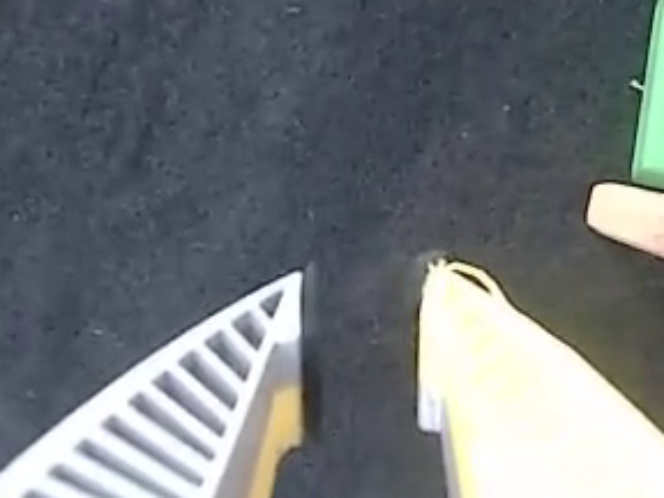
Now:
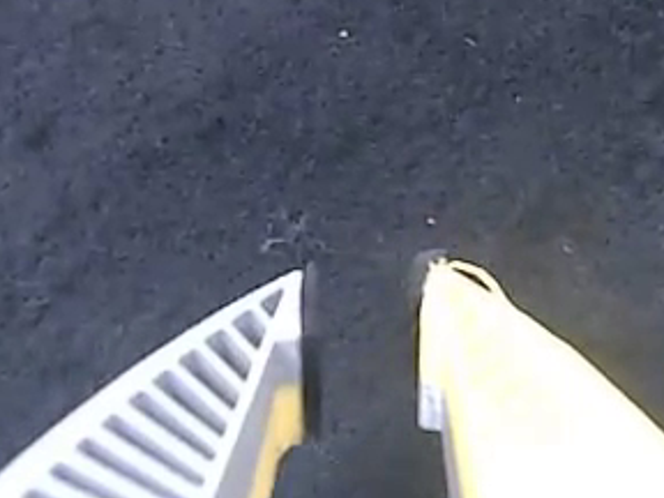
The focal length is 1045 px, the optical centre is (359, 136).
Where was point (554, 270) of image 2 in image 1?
[92, 356]
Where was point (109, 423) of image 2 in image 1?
on the gripper
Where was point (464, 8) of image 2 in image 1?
out of view
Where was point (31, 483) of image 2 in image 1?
on the gripper
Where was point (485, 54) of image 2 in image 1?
out of view
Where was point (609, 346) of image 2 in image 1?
hidden
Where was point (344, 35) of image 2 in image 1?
out of view
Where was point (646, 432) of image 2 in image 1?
on the gripper
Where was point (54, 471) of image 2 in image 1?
on the gripper
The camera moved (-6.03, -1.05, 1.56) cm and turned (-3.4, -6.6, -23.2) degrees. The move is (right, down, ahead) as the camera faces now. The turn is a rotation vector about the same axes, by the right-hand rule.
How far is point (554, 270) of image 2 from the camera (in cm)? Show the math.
In image 1: (92, 356)
Lens distortion: small
With the camera's turn undone = (92, 356) rotated by (3.4, 6.6, 23.2) degrees = (165, 194)
Disparity in x = 165 - 554 = -389 px
Pixels from centre = 165 - 359 = -194 px
Depth = (focal length * move right - pixels from centre * move ahead) / disparity = (1045 * (-6.03) - (-194) * 1.56) / (-389) = (-6301.35 - (-302.64)) / (-389) = -5998.71 / (-389) = 15.4 cm
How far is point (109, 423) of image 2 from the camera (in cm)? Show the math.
In image 1: it moves with the camera, so can't triangulate
Depth ~ 10.1 cm
